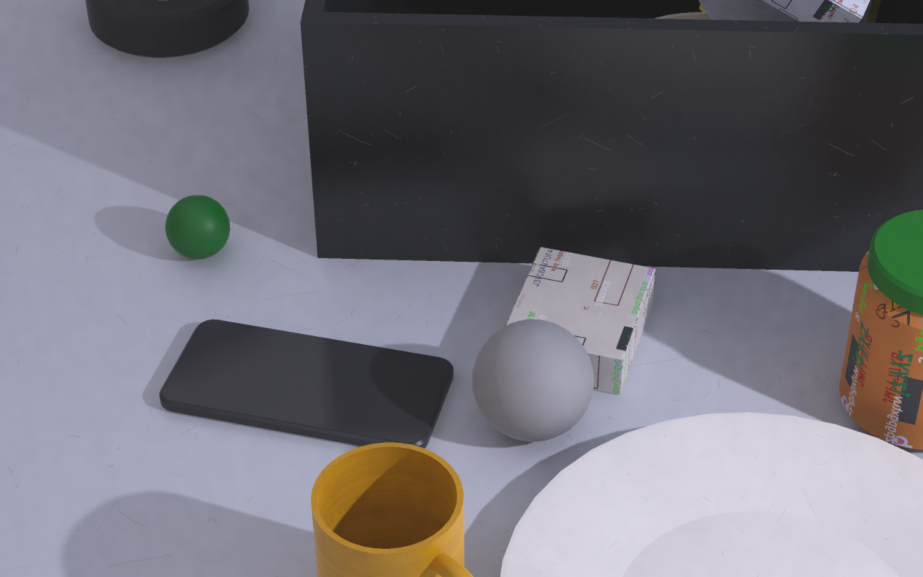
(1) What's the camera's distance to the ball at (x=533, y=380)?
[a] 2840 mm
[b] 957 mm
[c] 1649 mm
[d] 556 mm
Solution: [b] 957 mm
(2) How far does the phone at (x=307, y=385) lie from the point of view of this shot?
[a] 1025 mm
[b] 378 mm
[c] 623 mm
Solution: [a] 1025 mm
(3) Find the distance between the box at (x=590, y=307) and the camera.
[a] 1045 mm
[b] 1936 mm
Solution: [a] 1045 mm
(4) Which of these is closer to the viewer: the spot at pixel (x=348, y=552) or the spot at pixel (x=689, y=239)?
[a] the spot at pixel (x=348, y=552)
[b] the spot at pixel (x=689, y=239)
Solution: [a] the spot at pixel (x=348, y=552)
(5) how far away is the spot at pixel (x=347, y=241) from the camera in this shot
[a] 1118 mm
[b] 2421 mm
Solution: [a] 1118 mm
